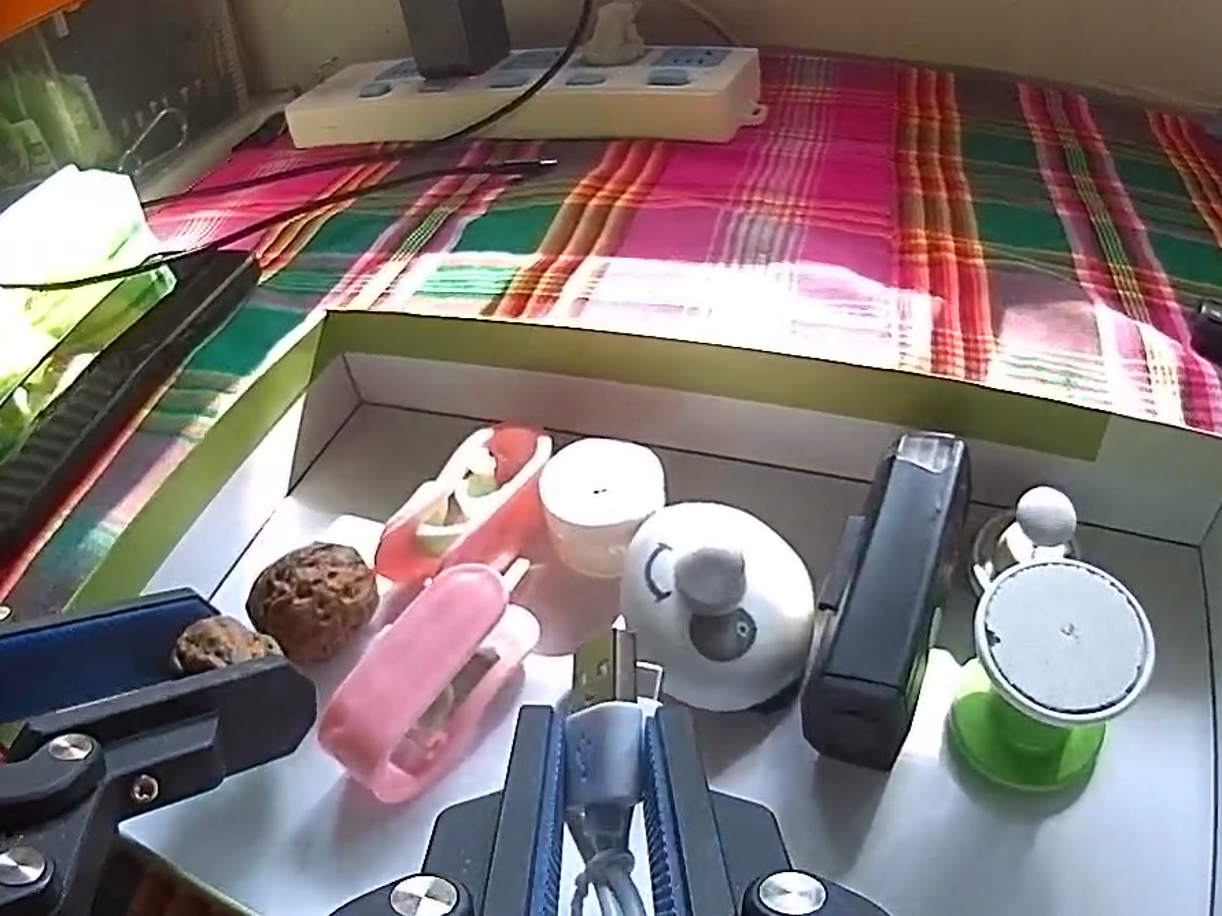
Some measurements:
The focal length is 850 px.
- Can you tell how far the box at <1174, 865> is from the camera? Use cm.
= 12.2
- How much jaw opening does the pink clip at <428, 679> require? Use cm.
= 2.6
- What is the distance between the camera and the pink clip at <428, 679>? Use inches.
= 5.9
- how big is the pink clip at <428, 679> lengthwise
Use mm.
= 47
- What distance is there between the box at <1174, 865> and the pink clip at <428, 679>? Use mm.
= 148
